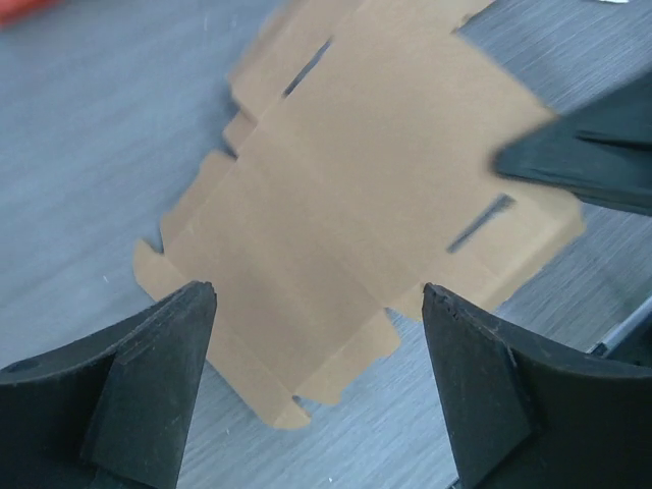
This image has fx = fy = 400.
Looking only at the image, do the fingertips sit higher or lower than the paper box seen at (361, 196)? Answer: lower
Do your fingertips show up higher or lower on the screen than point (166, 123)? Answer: lower
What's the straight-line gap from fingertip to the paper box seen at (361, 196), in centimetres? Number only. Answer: 8.2
